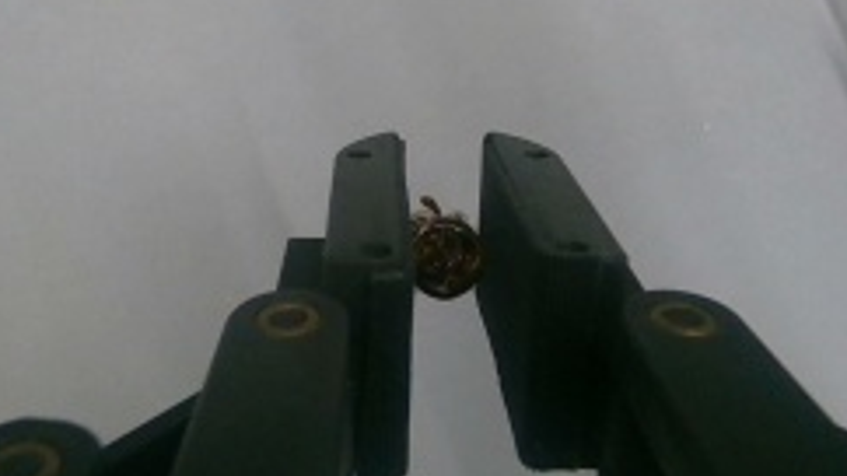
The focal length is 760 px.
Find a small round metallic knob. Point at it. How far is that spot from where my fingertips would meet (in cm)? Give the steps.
Where the fingertips would meet: pixel (419, 205), depth ≈ 11.2 cm
Small round metallic knob: pixel (446, 239), depth ≈ 9.3 cm
Forward = object depth − fingertip depth = 9.3 − 11.2 = -1.9 cm
Right of the fingertips ≈ 0.2 cm
Down from the fingertips ≈ 0.3 cm
Straight-line distance = √(forward² + right² + down²) = √((-1.9)² + 0.2² + 0.3²) = 1.9 cm
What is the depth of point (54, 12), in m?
0.15
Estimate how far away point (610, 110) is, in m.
0.17
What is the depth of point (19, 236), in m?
0.14
